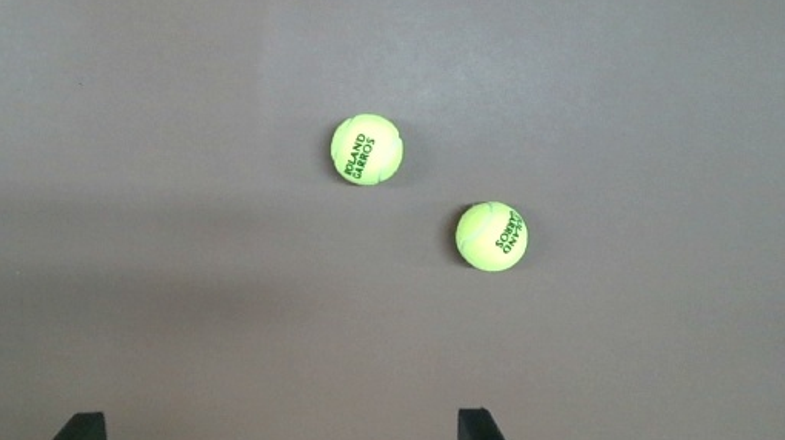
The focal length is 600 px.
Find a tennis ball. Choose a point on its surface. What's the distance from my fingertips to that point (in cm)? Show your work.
Where the fingertips would meet: pixel (283, 420), depth ≈ 16.4 cm
Tennis ball: pixel (368, 148), depth ≈ 54.6 cm
Forward = object depth - fingertip depth = 54.6 - 16.4 = 38.2 cm
Right of the fingertips ≈ 5.3 cm
Down from the fingertips ≈ -11.1 cm
Distance = √(forward² + right² + down²) = √(38.2² + 5.3² + (-11.1)²) = 40.1 cm
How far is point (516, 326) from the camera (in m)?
0.63
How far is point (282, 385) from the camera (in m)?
0.65
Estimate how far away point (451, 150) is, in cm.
60.9
